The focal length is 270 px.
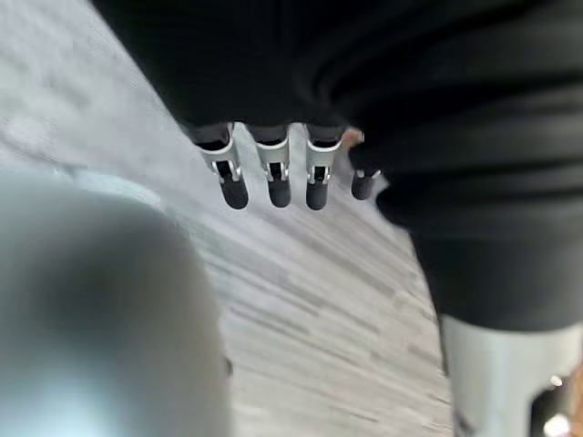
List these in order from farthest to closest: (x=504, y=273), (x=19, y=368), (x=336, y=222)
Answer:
(x=336, y=222) → (x=19, y=368) → (x=504, y=273)

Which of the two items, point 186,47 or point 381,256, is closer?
point 186,47

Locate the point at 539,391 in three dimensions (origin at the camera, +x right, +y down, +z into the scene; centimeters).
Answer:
(6.0, 4.1, 6.8)

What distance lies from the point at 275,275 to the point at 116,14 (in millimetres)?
698

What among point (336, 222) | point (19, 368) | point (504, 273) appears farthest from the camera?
point (336, 222)

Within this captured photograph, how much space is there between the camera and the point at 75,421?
14.4 centimetres

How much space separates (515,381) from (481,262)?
0.036 metres

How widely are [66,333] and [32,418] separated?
42mm

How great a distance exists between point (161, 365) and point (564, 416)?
189 millimetres

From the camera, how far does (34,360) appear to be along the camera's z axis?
0.452ft

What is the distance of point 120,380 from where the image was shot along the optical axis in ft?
0.509

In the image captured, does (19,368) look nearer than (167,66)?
No

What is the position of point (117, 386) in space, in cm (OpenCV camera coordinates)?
(-10.1, 8.9, 15.4)

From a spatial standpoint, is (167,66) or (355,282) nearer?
(167,66)

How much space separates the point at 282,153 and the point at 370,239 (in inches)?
27.55

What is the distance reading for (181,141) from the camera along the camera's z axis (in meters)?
0.600

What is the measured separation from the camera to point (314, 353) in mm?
818

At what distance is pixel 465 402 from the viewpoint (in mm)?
80

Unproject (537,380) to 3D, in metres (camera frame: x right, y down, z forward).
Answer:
(0.059, 0.038, 0.068)

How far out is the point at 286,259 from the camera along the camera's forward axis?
73.6 cm

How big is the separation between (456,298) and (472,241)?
18 mm

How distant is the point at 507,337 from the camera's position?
0.216 feet

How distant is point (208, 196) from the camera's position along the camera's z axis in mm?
641
